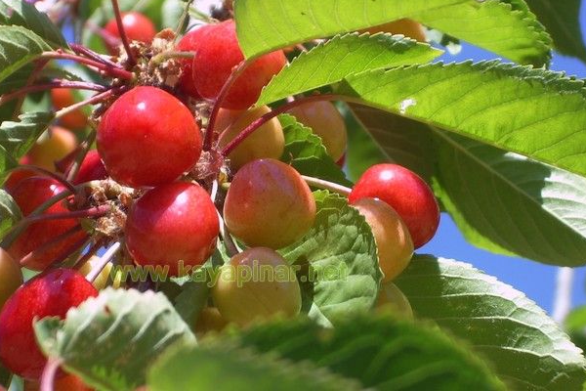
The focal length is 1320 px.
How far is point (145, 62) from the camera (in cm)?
30.8
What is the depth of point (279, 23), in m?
0.263
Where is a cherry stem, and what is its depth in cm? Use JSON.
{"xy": [276, 113], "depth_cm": 27.7}
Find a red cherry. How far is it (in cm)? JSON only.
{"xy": [31, 309], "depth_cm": 24.6}
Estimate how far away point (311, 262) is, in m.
0.268
